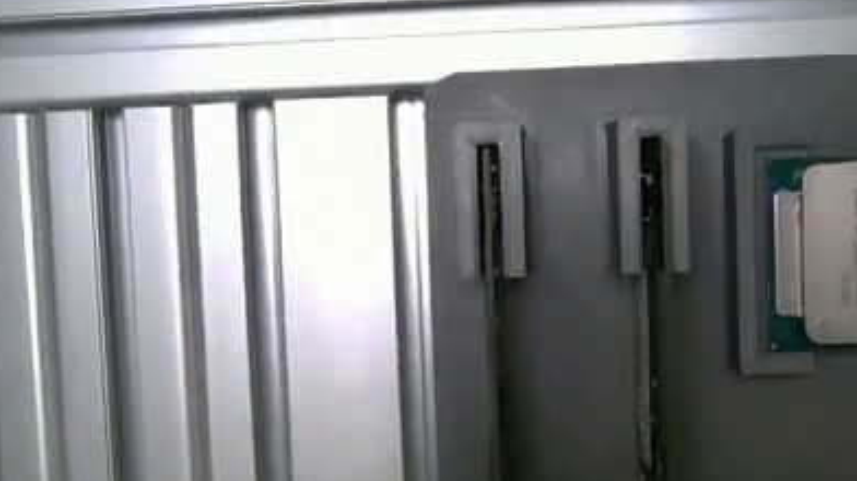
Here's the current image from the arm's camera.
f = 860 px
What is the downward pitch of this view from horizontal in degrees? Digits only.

84

